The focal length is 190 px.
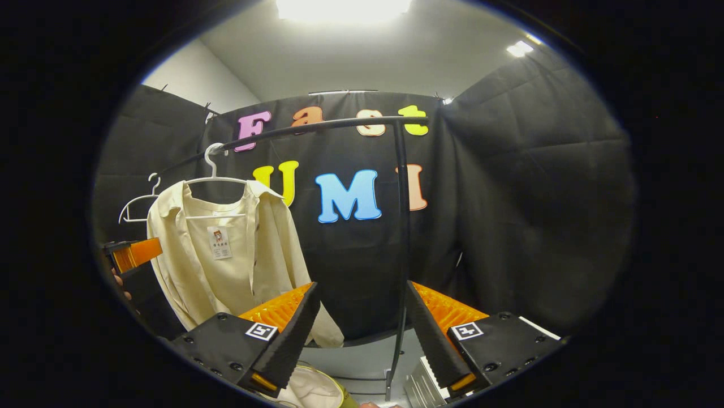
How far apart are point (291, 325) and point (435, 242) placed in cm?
107.9

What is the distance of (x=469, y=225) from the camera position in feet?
2.992

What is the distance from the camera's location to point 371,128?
1.046 metres

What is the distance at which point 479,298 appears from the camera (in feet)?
2.392

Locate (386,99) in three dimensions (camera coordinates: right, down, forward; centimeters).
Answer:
(16.4, -88.8, 107.9)

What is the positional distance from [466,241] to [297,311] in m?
1.076

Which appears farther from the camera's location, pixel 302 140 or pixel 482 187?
pixel 302 140

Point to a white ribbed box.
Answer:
(421, 385)

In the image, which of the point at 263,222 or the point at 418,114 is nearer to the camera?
the point at 263,222

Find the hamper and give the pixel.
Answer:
[308,388]

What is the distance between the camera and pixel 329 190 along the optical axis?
3.226 ft

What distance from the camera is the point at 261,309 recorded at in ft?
0.292

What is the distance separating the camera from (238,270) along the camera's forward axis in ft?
1.124

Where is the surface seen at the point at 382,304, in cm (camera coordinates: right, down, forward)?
(11.8, 68.8, 99.0)

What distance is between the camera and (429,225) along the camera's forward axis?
1.043 metres

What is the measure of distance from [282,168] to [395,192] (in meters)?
0.682

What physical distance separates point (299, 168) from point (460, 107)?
107.7cm

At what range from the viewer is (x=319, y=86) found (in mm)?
2035

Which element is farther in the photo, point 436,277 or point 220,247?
point 436,277
